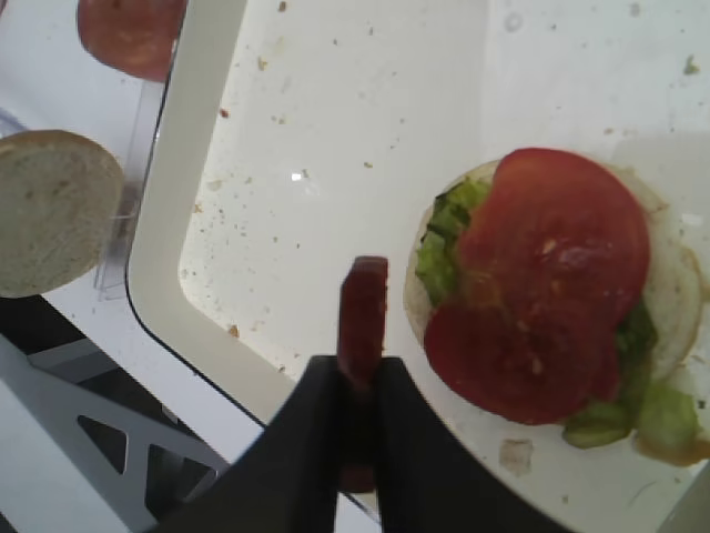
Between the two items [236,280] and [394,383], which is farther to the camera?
[236,280]

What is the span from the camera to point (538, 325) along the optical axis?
159mm

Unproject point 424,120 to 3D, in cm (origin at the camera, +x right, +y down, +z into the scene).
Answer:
(2.5, -4.8, 20.1)

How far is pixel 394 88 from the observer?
0.206 m

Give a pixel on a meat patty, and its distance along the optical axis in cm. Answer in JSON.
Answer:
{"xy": [364, 311], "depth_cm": 10.1}

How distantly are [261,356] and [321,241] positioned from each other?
68 mm

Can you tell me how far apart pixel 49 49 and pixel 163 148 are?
129 mm

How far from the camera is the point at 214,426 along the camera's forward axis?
0.288 m

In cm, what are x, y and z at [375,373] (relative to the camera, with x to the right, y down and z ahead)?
(0.3, 2.4, 10.6)

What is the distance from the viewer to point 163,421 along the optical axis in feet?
1.498

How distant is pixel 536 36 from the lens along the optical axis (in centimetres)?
17.8

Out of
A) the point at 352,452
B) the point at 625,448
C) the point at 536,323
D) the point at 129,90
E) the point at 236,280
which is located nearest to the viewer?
the point at 352,452

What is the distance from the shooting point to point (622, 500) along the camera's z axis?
18.4 cm

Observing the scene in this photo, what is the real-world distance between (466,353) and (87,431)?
337mm

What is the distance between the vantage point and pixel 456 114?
7.66 inches

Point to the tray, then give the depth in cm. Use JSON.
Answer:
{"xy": [176, 221], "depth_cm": 26.7}

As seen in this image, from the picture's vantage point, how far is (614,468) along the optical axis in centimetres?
18.4

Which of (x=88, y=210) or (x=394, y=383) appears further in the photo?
(x=88, y=210)

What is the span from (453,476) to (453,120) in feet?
0.480
